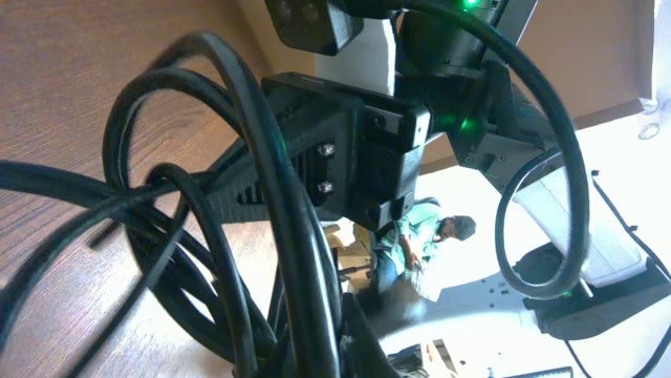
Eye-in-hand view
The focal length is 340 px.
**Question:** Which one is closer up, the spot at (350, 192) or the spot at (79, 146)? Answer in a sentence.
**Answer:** Looking at the spot at (350, 192) and the spot at (79, 146), what sits nearer the lens is the spot at (350, 192).

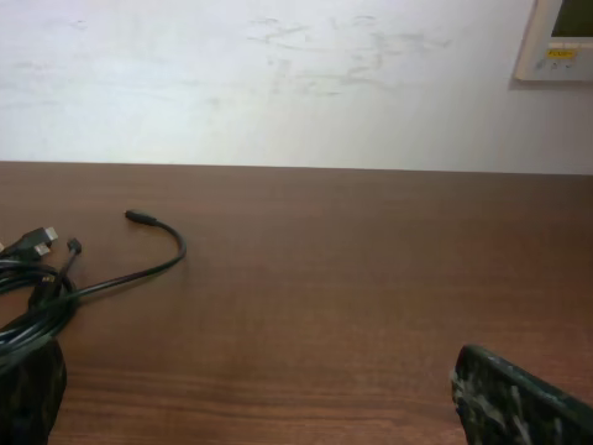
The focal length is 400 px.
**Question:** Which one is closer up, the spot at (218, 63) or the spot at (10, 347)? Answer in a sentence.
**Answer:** Looking at the spot at (218, 63) and the spot at (10, 347), what sits nearer the lens is the spot at (10, 347).

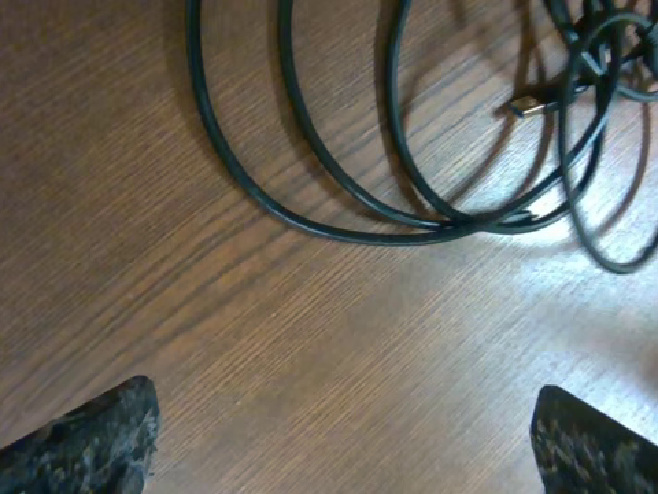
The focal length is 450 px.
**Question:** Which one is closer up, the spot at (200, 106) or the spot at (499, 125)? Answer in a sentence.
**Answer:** Looking at the spot at (200, 106) and the spot at (499, 125), what sits nearer the lens is the spot at (200, 106).

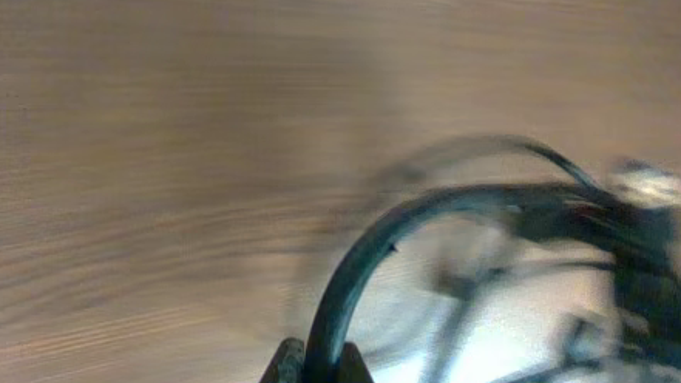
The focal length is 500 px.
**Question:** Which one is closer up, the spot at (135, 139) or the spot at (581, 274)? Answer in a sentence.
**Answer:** Looking at the spot at (135, 139) and the spot at (581, 274), what sits nearer the lens is the spot at (135, 139).

